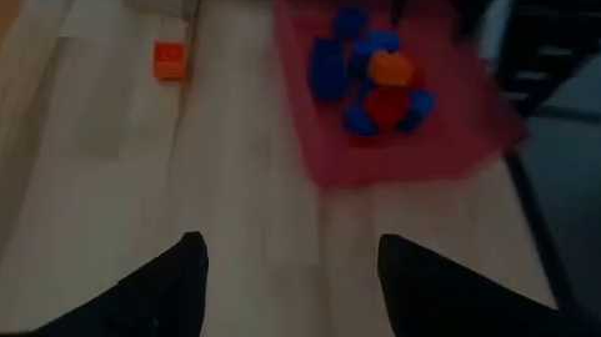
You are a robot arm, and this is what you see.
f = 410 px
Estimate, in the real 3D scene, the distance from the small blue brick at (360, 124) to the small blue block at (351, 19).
The distance is about 14.4 cm.

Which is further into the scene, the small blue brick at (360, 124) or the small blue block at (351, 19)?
That's the small blue block.

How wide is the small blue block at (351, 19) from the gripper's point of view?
The small blue block at (351, 19): about 3.8 cm.

